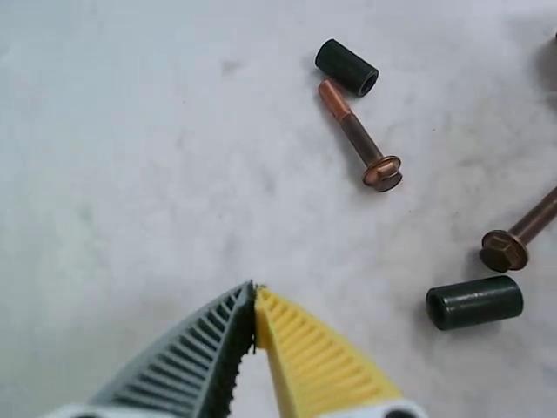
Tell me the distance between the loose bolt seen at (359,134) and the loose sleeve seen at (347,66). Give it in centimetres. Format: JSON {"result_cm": 4.8}
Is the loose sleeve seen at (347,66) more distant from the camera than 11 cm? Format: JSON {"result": true}
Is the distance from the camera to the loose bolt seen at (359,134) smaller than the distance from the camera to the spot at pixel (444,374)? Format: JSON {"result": false}
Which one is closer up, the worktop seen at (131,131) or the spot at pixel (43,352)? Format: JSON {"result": "spot at pixel (43,352)"}
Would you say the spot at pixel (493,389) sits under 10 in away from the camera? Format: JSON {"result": true}
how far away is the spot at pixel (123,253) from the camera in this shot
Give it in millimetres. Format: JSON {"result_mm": 205}
